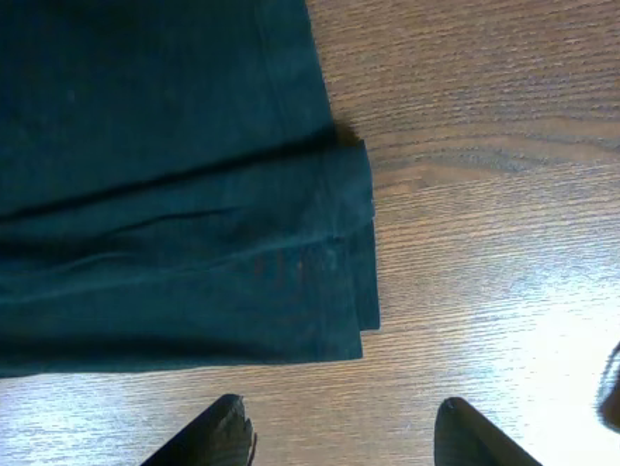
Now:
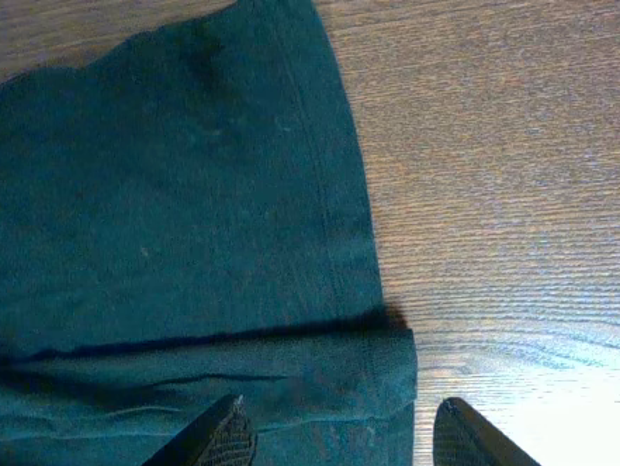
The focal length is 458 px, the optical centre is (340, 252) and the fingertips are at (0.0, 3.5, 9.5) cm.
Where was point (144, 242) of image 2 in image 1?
[69, 84]
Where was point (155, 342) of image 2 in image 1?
[99, 192]
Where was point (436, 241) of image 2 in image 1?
[383, 45]
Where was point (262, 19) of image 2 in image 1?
out of view
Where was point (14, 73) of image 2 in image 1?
out of view
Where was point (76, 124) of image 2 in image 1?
out of view
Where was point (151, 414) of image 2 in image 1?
[107, 262]
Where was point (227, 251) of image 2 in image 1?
[160, 83]
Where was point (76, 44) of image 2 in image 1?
out of view
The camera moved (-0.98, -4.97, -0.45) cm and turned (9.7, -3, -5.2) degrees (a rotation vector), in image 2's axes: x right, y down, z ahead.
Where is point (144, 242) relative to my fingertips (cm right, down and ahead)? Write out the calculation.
Match in image 1: (69, 84)
Lens distortion: small
Without the rotation = (69, 84) rotated by (-9.7, 3, 5.2) degrees = (124, 150)
Parallax in y = 150 − 242 = -92 px
Pixels from centre = 150 − 252 = -102 px
Depth = (focal length × move down − pixels from centre × move ahead) / parallax = (458 × (-4.97) − (-102) × (-0.45)) / (-92) = (-2276.26 − 45.9) / (-92) = -2322.16 / (-92) = 25.2 cm
Right of the camera = (x − centre x) × depth / focal length = (144 − 340) × 25.2 / 458 = -10.8 cm
Down from the camera = (y − centre y) × depth / focal length = (242 − 252) × 25.2 / 458 = -0.6 cm
From the fingertips = (right, down, depth) − fingertips = (-10.8, -0.6, 25.2) − (0.0, 3.5, 9.5) = (-10.8, -4.1, 15.7) cm
Between the fingers? no
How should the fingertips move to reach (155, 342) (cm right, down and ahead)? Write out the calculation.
Match in image 1: (99, 192)
Lens distortion: small
Without the rotation = (99, 192) rotated by (-9.7, 3, 5.2) degrees = (134, 251)
Parallax in y = 251 − 342 = -91 px
Pixels from centre = 251 − 252 = -1 px
Depth = (focal length × move down − pixels from centre × move ahead) / parallax = (458 × (-4.97) − (-1) × (-0.45)) / (-91) = (-2276.26 − 0.45) / (-91) = -2276.71 / (-91) = 25.0 cm
Right of the camera = (x − centre x) × depth / focal length = (155 − 340) × 25.0 / 458 = -10.1 cm
Down from the camera = (y − centre y) × depth / focal length = (342 − 252) × 25.0 / 458 = 4.9 cm
From the fingertips = (right, down, depth) − fingertips = (-10.1, 4.9, 25.0) − (0.0, 3.5, 9.5) = (-10.1, 1.4, 15.5) cm
Between the fingers? no
